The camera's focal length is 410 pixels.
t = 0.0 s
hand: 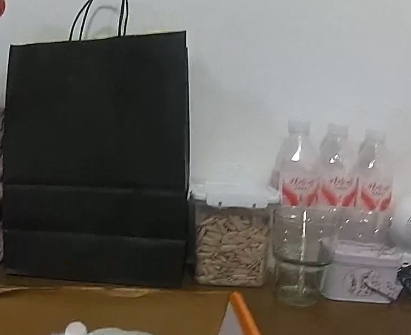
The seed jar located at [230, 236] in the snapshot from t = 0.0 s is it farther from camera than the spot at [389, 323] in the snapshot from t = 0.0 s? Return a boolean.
true
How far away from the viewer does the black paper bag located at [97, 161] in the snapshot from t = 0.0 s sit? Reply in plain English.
Looking through the camera, the black paper bag located at [97, 161] in the snapshot from t = 0.0 s is about 51.2 cm away.
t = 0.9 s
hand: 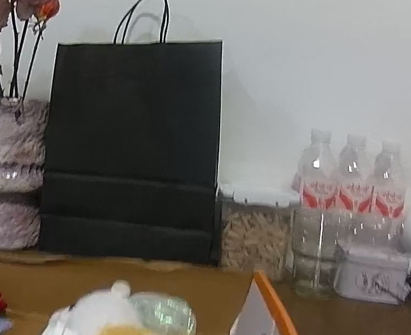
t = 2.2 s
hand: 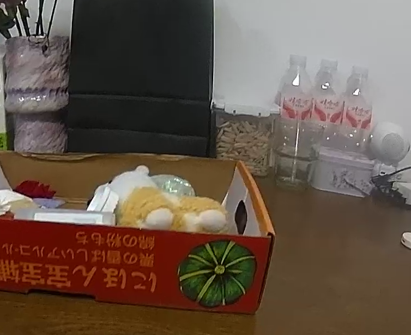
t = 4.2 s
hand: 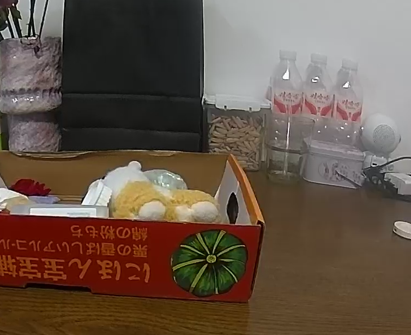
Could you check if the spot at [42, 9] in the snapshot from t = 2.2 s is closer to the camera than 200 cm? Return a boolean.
true
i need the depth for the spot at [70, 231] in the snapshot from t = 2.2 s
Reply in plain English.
Relative to the camera, the spot at [70, 231] in the snapshot from t = 2.2 s sits at a depth of 28.7 cm.
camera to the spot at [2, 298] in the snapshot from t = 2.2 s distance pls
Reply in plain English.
The spot at [2, 298] in the snapshot from t = 2.2 s appears at a camera distance of 29.7 cm.
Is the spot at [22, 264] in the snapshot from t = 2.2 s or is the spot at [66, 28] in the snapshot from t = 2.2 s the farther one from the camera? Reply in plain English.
Checking the spot at [22, 264] in the snapshot from t = 2.2 s against the spot at [66, 28] in the snapshot from t = 2.2 s, the farther from the camera turns out to be the spot at [66, 28] in the snapshot from t = 2.2 s.
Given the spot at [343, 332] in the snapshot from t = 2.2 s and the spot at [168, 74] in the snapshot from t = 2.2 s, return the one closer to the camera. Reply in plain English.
The spot at [343, 332] in the snapshot from t = 2.2 s and the spot at [168, 74] in the snapshot from t = 2.2 s differ in depth, and the closer of them is the spot at [343, 332] in the snapshot from t = 2.2 s.
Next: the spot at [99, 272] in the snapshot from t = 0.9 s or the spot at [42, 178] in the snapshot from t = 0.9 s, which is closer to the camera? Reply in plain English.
Between the spot at [99, 272] in the snapshot from t = 0.9 s and the spot at [42, 178] in the snapshot from t = 0.9 s, the one that comes first in depth is the spot at [99, 272] in the snapshot from t = 0.9 s.
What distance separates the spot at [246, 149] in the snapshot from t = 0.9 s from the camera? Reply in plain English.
Measured from the camera, the spot at [246, 149] in the snapshot from t = 0.9 s is 66.9 cm away.
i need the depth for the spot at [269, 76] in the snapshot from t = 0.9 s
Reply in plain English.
From the lens, the spot at [269, 76] in the snapshot from t = 0.9 s is about 66.1 cm away.
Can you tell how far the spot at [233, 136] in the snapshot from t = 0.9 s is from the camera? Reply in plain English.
Seen from the camera, the spot at [233, 136] in the snapshot from t = 0.9 s lies at a depth of 66.9 cm.
